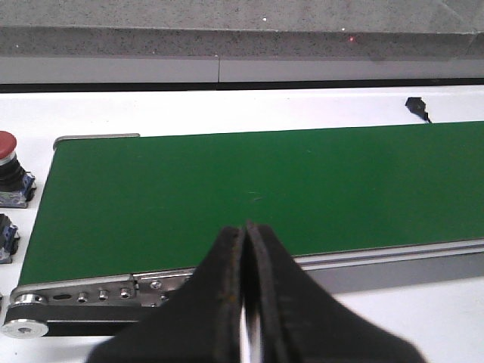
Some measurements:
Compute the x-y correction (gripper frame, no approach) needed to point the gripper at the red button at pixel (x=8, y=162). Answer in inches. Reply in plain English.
The alignment correction needed for the red button at pixel (x=8, y=162) in the gripper frame is 8.4 in left and 1.8 in down.
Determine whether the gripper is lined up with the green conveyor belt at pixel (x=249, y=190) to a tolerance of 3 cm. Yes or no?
No.
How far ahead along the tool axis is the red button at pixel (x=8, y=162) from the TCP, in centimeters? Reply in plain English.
To be level with the red button at pixel (x=8, y=162), the gripper must still advance 23.3 cm.
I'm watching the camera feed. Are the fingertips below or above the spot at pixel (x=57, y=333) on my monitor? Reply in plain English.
The fingertips appear above the spot at pixel (x=57, y=333) in the image.
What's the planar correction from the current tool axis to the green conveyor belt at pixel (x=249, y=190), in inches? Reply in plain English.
To line the gripper up with the green conveyor belt at pixel (x=249, y=190) in its own frame, it should move 0.4 in right and 2.6 in down.
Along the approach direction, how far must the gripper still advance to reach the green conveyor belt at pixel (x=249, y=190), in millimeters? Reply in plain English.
Moving straight along its axis, the tool tip reaches the level of the green conveyor belt at pixel (x=249, y=190) after 209 mm.
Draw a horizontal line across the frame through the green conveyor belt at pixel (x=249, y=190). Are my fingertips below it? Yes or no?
Yes.
